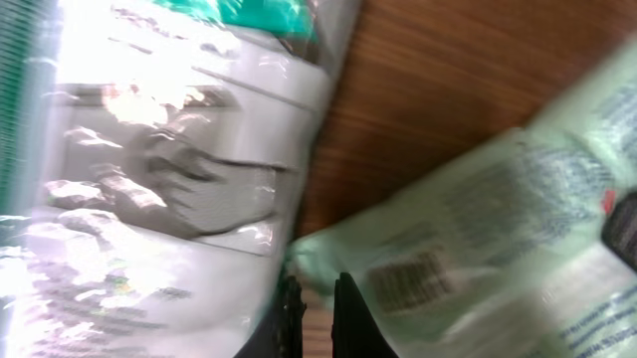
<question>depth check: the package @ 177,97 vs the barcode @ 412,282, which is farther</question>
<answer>Looks like the barcode.</answer>
